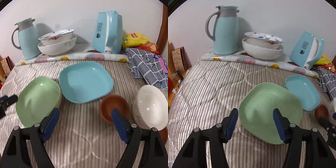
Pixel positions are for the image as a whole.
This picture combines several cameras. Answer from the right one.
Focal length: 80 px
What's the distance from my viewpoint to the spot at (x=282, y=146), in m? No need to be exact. 0.14 metres
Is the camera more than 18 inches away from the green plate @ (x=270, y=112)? no
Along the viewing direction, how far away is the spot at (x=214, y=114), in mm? 175 millimetres
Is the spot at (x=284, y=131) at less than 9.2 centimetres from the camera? yes
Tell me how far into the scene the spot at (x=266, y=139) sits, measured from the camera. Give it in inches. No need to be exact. 5 inches
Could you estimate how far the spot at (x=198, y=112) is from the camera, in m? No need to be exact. 0.17 metres
